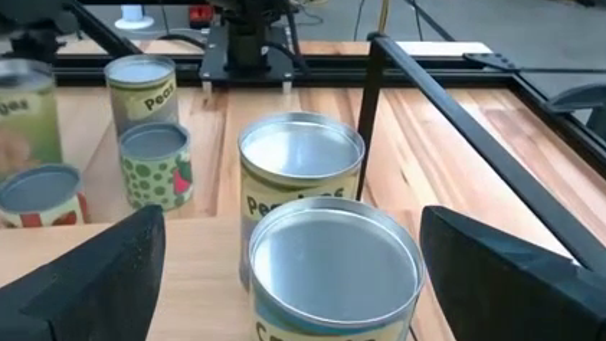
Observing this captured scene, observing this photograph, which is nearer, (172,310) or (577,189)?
(172,310)

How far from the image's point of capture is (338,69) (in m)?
0.643

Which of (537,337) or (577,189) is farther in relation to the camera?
(577,189)

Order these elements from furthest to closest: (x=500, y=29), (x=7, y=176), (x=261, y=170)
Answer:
1. (x=500, y=29)
2. (x=7, y=176)
3. (x=261, y=170)

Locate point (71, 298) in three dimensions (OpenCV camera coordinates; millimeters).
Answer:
(-32, 17, 61)

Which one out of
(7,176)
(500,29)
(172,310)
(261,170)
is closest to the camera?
(261,170)

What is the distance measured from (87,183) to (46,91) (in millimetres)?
115

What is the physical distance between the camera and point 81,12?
535mm

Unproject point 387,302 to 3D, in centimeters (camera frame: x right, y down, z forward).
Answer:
(3.1, 4.8, 17.9)

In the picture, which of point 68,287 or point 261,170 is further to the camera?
point 261,170

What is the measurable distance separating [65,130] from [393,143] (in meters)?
0.375

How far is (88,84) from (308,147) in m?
0.469

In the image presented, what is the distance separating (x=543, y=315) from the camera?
0.241 feet

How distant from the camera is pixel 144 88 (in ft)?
1.337

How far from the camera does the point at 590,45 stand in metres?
3.104

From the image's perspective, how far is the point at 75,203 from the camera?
1.108 feet

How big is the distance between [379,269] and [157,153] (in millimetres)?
268

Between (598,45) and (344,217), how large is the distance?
3.543 metres

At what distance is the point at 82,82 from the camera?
23.62 inches

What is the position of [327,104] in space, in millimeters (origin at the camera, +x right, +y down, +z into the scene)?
(29, -85, 595)

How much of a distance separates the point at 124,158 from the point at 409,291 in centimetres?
28.3

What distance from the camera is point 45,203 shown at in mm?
330

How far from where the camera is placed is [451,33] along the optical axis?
3.155 metres
